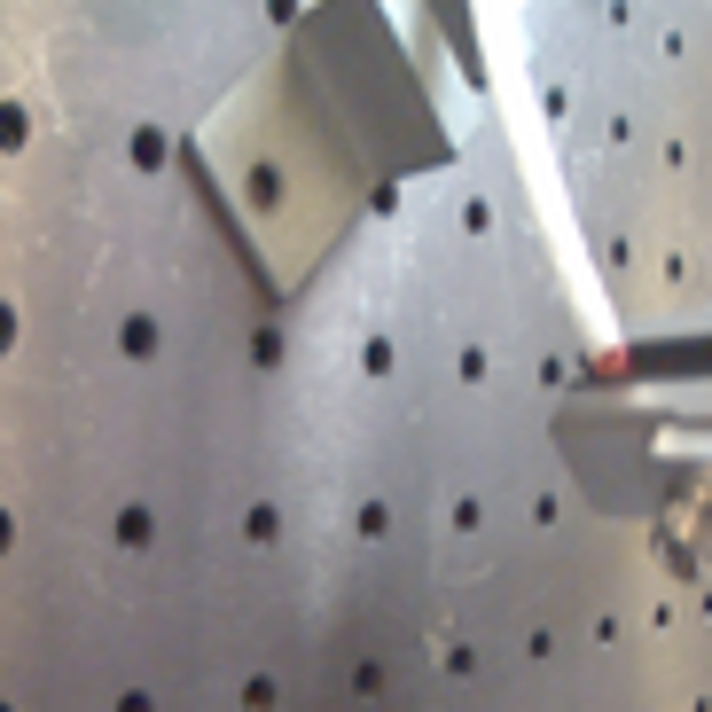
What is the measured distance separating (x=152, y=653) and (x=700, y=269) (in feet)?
0.575

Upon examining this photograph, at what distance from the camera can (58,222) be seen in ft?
0.436

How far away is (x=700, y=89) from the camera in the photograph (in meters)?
0.231

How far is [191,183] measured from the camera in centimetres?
14.6

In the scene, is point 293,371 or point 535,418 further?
point 535,418

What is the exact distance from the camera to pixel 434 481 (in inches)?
6.93

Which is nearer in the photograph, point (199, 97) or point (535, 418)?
point (199, 97)

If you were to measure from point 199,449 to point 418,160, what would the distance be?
0.057m

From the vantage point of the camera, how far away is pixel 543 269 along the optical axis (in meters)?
0.194

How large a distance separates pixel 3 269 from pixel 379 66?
7.0 cm

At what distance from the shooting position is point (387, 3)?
0.441 ft

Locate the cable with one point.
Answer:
(535, 199)

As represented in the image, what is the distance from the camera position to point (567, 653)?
0.653 ft

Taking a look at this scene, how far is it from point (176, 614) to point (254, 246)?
52 millimetres

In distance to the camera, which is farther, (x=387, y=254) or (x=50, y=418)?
(x=387, y=254)

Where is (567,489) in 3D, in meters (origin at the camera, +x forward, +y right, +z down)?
(0.198, 0.052, 0.025)

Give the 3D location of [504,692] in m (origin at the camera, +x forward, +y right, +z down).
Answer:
(0.187, 0.035, 0.060)

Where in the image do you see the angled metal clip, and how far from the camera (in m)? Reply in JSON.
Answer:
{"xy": [332, 121], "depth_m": 0.159}

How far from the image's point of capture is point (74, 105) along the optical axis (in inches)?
5.28
